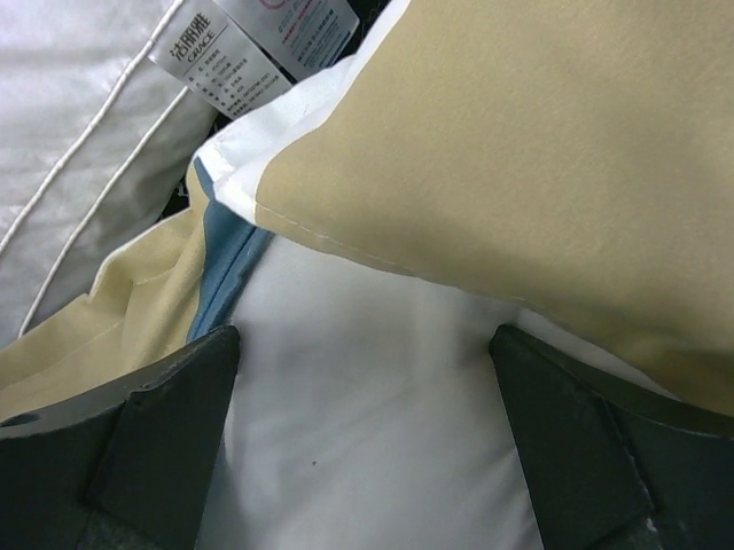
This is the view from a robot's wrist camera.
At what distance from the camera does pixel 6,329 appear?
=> Depth: 0.251 metres.
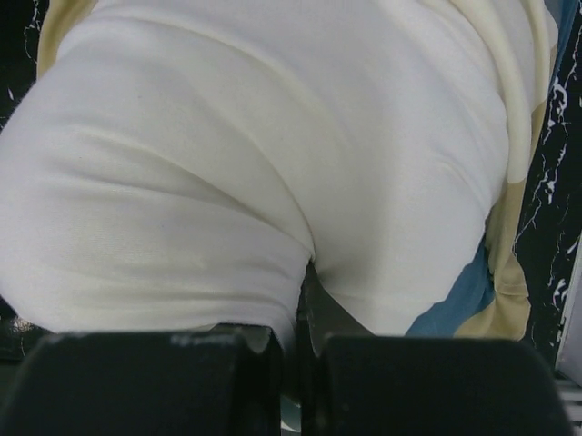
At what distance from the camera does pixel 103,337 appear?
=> Depth: 0.034 metres.
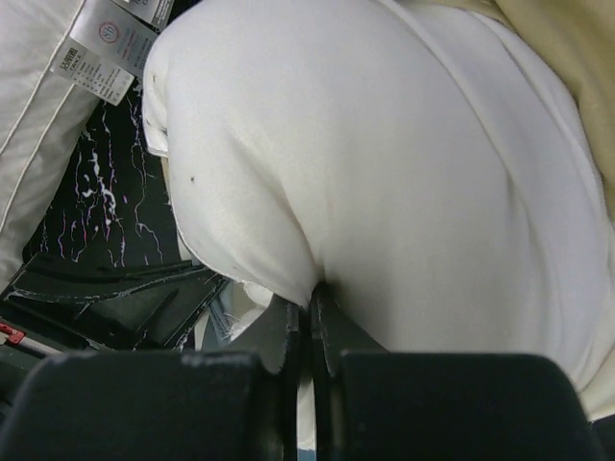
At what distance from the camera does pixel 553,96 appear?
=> Depth: 0.175 metres.
